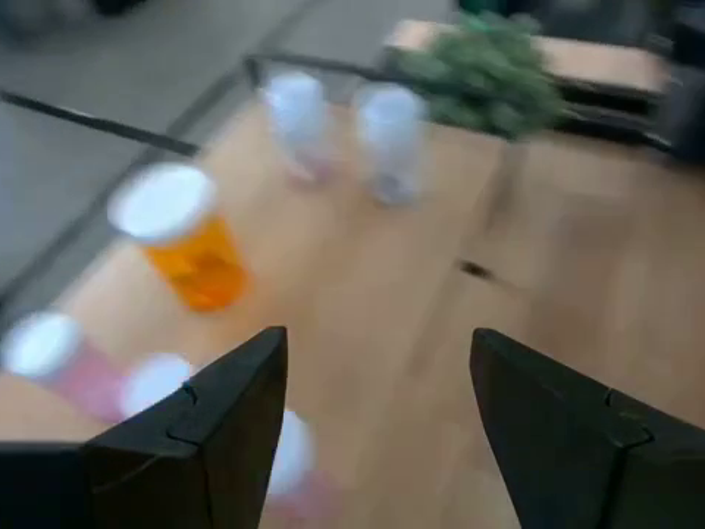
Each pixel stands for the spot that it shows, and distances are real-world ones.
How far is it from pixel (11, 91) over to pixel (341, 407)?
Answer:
294.2 cm
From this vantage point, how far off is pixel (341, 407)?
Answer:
21.4 cm
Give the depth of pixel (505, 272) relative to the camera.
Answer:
41.6 cm
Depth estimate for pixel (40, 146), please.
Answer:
208.2 cm
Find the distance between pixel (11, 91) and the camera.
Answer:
238.8 cm
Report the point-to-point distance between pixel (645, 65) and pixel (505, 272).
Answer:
34.6 cm
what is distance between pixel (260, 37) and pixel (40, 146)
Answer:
115.1 cm
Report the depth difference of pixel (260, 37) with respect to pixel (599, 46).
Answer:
178.8 cm
